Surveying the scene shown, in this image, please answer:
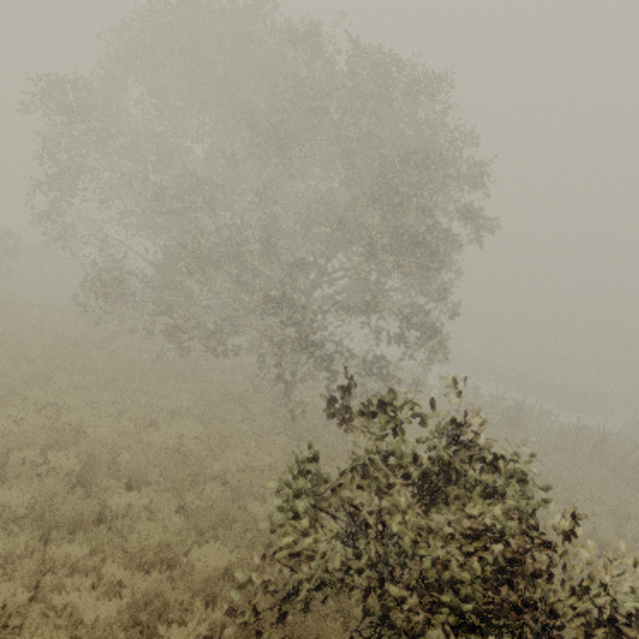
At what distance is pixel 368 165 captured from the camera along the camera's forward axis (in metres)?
16.1

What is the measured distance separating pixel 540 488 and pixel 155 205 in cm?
1831

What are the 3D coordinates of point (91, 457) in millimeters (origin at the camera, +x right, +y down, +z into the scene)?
(-3987, 2397, 11110)

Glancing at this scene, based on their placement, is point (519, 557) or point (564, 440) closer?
point (519, 557)

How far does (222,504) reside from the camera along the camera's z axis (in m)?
9.99

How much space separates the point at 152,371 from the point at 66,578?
1064 centimetres

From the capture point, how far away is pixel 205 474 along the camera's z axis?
39.7 ft

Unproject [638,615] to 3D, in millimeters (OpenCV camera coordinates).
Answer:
(2783, 2537, 4749)

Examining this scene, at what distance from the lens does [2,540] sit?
825 cm

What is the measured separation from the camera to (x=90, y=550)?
8.44 meters

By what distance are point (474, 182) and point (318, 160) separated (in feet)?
17.7

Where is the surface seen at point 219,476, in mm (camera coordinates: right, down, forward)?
(-1936, 3146, 12323)

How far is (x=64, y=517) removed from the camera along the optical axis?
341 inches

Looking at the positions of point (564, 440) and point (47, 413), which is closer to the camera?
point (47, 413)

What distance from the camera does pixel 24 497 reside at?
8660 mm

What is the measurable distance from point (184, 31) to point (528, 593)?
847 inches

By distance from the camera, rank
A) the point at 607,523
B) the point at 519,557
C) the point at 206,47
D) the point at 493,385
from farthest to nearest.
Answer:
the point at 493,385
the point at 206,47
the point at 607,523
the point at 519,557

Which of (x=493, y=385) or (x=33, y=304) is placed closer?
(x=33, y=304)

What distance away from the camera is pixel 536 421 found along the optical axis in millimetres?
29164

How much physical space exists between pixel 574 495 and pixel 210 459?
38.9 ft

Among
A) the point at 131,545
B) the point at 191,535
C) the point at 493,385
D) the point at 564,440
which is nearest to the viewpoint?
the point at 131,545

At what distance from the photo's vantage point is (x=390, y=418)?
643cm

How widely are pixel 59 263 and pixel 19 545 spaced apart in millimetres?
30366
